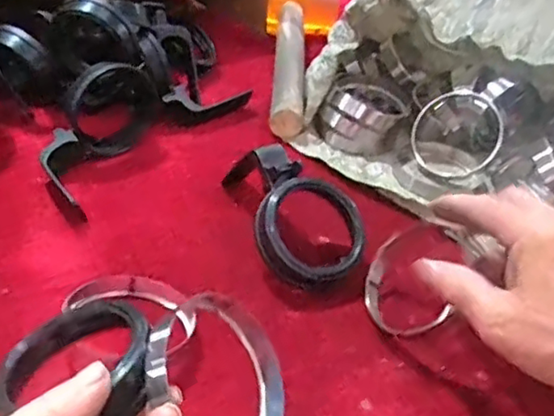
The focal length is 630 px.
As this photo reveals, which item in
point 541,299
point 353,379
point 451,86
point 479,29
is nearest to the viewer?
point 541,299

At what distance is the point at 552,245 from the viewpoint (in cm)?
28.6

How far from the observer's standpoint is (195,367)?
12.99 inches

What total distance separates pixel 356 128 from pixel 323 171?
5.7 cm

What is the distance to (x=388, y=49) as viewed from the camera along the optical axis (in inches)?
24.68

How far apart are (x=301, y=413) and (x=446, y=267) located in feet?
0.347

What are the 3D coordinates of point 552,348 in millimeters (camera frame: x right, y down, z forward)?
(117, 60, 274)

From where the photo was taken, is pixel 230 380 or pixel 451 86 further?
pixel 451 86

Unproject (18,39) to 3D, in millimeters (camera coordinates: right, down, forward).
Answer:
(-209, -136, 500)

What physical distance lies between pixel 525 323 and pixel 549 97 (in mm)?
347

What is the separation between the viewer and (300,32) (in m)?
0.671

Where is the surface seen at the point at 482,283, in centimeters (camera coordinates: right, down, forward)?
(10.0, 3.7, 31.3)

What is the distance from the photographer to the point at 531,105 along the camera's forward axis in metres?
0.553

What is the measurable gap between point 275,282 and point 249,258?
0.088 feet

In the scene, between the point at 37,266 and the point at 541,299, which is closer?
the point at 541,299

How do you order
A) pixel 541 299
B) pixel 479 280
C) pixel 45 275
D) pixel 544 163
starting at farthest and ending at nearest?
pixel 544 163, pixel 45 275, pixel 479 280, pixel 541 299

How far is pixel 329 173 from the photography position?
1.689 ft

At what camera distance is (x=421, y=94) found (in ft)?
1.949

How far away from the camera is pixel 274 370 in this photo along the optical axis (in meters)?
0.291

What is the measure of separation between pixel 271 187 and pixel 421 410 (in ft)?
0.533

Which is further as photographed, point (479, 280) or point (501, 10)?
point (501, 10)

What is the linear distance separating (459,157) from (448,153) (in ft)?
0.036

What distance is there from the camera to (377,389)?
344 millimetres
